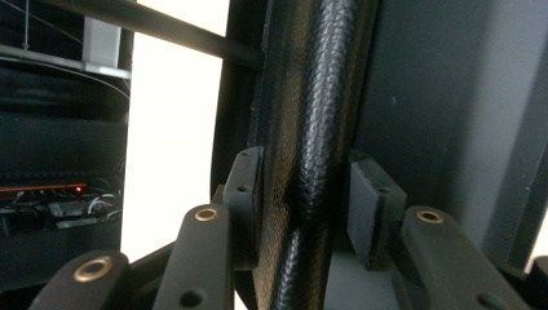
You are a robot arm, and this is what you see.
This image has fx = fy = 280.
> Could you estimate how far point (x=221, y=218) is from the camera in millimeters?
71 mm
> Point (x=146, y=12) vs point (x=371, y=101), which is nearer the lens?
point (x=146, y=12)
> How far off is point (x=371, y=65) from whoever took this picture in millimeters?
146 mm
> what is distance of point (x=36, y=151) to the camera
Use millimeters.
1250 mm
